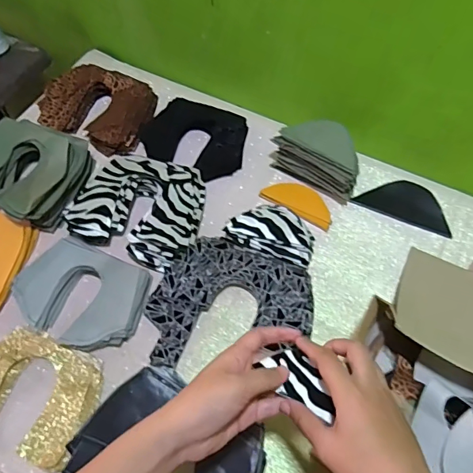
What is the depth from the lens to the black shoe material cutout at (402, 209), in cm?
63.1
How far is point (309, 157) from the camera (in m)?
0.602
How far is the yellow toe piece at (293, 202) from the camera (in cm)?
63.6
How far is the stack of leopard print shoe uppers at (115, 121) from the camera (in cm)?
72.0
